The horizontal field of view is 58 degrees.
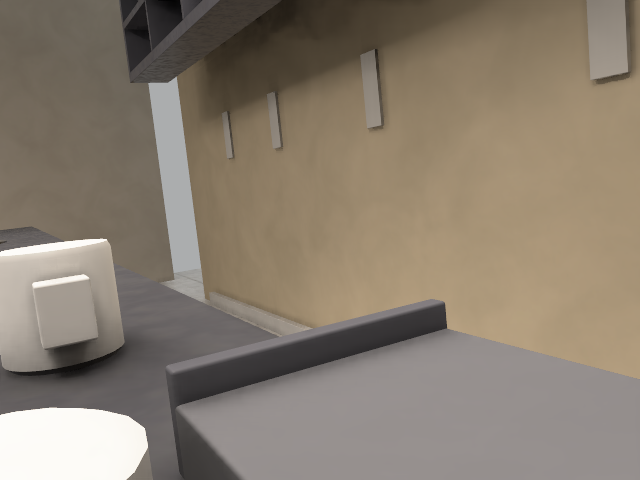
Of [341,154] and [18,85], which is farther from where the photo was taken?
[18,85]

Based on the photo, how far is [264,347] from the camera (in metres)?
0.259

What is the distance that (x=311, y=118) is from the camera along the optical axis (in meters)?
2.727

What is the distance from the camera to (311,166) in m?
2.795

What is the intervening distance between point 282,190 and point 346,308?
78.8 centimetres

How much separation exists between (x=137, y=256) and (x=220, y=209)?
1.930 metres

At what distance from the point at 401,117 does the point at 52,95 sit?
4.104m

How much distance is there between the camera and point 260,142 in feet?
10.717

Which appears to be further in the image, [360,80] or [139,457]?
[360,80]

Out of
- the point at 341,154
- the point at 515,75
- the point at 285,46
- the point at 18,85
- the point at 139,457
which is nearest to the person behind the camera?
the point at 139,457

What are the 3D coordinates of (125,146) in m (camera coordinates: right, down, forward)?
(-1.844, -0.887, 5.462)

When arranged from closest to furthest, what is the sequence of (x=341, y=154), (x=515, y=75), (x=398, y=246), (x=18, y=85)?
(x=515, y=75) < (x=398, y=246) < (x=341, y=154) < (x=18, y=85)

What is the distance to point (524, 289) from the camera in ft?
5.760

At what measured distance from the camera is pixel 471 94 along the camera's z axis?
1.828 metres

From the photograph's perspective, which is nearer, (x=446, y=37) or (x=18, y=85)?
(x=446, y=37)

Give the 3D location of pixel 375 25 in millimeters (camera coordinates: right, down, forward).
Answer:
(212, -820, 2202)

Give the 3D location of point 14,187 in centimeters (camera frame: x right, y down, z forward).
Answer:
(-266.3, -45.8, 502.1)

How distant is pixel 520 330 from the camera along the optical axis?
70.60 inches

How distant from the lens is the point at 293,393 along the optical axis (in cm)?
24.0

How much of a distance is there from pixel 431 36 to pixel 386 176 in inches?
22.09

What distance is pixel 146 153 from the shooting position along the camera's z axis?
556.1 centimetres

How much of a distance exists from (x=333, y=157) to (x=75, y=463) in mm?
2485

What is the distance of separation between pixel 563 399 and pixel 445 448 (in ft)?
0.183
